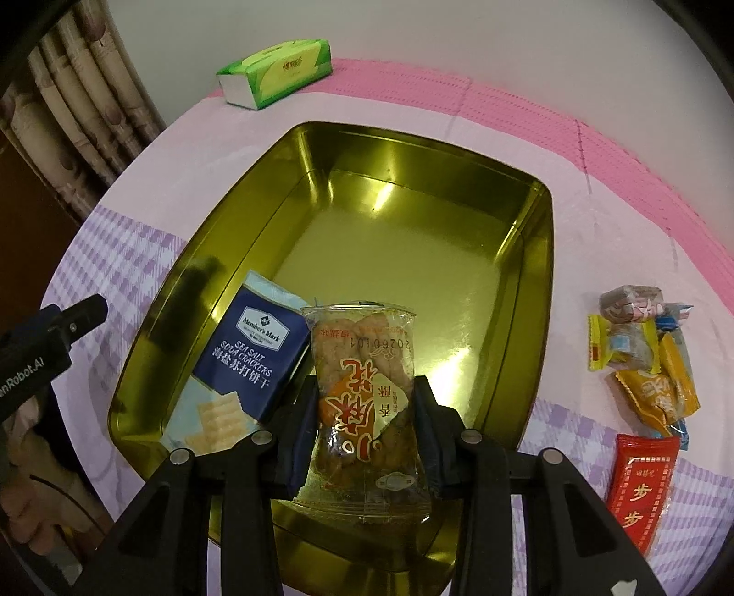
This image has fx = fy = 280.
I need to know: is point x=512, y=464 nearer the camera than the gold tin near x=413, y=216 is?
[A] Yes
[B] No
[A]

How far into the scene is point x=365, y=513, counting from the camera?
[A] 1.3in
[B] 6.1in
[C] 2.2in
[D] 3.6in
[D]

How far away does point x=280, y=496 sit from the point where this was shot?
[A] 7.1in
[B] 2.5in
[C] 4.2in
[B]

